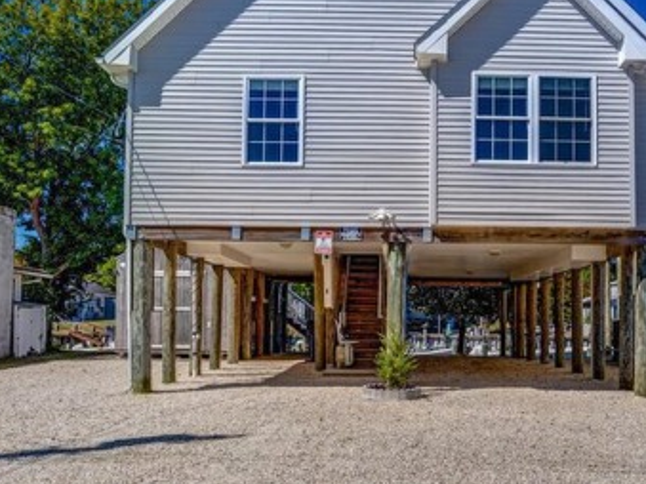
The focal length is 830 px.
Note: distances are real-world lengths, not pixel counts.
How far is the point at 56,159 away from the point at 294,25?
21.4 meters

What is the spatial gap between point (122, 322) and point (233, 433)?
17971 mm

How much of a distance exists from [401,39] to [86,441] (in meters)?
8.43

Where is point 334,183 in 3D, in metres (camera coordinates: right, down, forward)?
(0.22, -0.97, 13.95)

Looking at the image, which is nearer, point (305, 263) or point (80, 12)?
point (305, 263)

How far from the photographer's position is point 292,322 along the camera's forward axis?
36228 mm

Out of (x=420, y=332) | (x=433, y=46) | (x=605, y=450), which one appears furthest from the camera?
(x=420, y=332)

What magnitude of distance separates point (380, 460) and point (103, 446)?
291 cm

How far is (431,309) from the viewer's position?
1555 inches

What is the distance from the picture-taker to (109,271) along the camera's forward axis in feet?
123

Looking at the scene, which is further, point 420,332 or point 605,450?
point 420,332

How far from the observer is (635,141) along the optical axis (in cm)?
1344

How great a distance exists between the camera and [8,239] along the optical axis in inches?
1003

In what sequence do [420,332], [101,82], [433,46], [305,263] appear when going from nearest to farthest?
[433,46] → [305,263] → [101,82] → [420,332]

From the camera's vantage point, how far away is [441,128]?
1366 cm

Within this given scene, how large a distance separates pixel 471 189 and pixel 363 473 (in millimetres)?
7236

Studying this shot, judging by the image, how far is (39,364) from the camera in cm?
2278

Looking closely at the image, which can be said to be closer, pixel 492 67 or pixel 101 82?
pixel 492 67

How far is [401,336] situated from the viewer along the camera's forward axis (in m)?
12.9

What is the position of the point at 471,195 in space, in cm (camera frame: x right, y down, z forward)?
(248, -77, 1355)

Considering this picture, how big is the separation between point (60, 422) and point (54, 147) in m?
24.3

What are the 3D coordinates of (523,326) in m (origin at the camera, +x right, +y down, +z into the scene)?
(6.87, 2.90, 27.77)

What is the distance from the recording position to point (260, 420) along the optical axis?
1039 cm
